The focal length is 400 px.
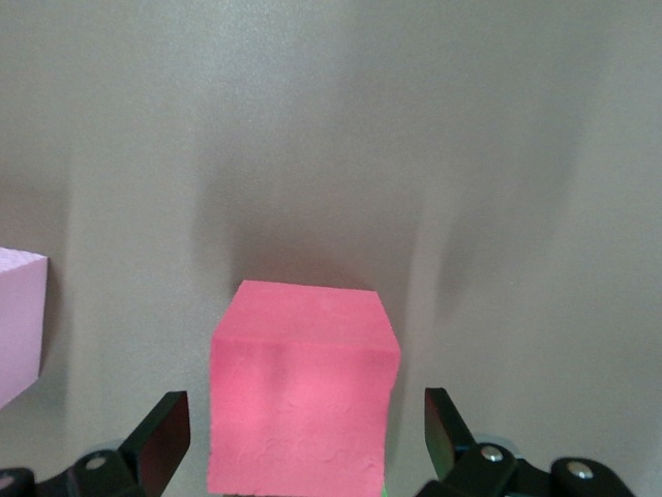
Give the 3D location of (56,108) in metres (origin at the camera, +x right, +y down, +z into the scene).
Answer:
(-0.112, -0.057, 0.160)

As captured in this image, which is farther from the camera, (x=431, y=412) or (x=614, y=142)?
(x=614, y=142)

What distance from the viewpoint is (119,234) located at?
0.171 meters

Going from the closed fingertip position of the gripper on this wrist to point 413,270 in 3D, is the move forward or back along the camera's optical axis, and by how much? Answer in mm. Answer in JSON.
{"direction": "forward", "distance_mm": 21}

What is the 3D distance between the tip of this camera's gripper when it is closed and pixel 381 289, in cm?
5.8

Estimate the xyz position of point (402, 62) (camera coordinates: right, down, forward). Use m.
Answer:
(0.028, -0.077, 0.163)

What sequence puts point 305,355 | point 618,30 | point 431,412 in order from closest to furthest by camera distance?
point 305,355 < point 431,412 < point 618,30

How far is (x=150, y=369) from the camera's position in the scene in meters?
0.185

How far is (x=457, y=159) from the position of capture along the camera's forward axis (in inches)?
6.85

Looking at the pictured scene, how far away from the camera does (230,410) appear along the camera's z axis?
11.8 centimetres

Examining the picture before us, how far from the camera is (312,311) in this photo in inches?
5.77

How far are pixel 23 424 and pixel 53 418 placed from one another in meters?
0.014

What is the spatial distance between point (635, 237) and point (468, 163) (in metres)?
0.090

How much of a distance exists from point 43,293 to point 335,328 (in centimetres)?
13.3

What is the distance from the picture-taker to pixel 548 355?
19.9 cm

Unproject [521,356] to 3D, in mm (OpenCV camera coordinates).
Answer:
(94, 53, 199)

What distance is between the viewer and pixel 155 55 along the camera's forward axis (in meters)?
0.157

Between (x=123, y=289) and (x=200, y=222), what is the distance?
4.6 cm

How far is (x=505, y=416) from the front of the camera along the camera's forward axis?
0.207m

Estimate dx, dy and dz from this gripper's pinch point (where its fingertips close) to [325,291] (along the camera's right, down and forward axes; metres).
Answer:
(0.007, -0.042, 0.011)

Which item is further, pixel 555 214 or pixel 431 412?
pixel 555 214

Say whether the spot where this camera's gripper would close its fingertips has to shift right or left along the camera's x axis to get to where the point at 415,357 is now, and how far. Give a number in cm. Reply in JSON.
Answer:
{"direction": "right", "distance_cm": 5.1}

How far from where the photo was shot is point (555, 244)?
0.185m

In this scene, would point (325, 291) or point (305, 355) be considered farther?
point (325, 291)

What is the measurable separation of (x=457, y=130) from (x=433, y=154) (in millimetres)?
14

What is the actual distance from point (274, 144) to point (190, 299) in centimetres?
7.8

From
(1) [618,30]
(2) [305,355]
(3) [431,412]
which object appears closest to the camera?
(2) [305,355]
